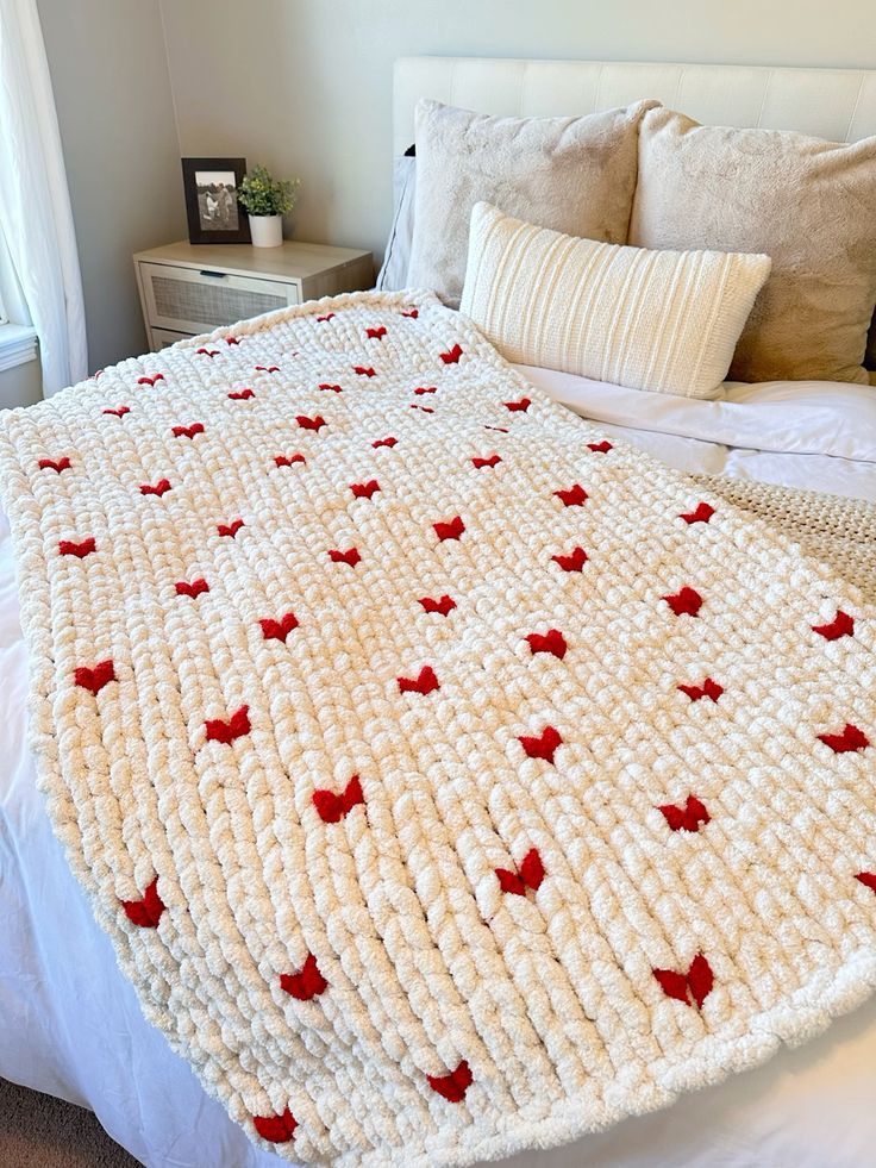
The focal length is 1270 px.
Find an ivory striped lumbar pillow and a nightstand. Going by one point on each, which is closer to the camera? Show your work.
Ivory striped lumbar pillow: at (609, 305), depth ≈ 223.1 cm
Nightstand: at (238, 283), depth ≈ 299.1 cm
Depths: 223.1 < 299.1
Answer: ivory striped lumbar pillow
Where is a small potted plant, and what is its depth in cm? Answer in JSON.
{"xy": [267, 205], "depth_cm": 309.1}
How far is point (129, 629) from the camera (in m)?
1.687
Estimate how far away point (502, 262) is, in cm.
231.6
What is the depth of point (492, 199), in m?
2.431
